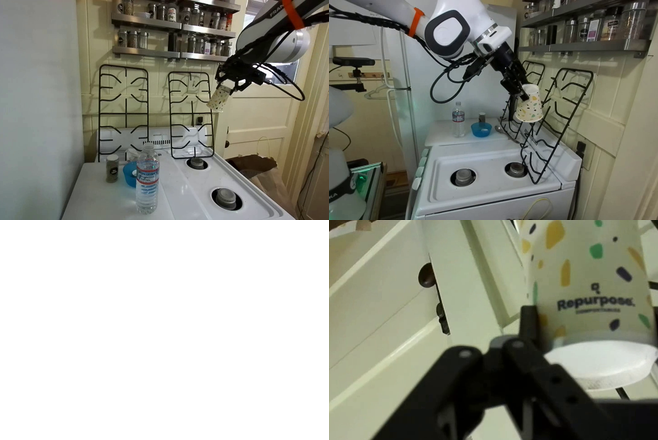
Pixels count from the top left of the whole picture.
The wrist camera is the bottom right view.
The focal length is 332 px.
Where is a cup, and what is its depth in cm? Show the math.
Position in the image: (586, 248)
Edges: (527, 278), (644, 261)
Size in the image = √((644 - 527)² + (278 - 261)²) = 118 px
True size ≈ 6.0 cm
Distance = focal length × true size / size in the image = 332 × 6.0 / 118 = 16.9 cm
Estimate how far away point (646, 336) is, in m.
0.143
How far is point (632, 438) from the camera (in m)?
0.078
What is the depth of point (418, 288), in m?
0.853
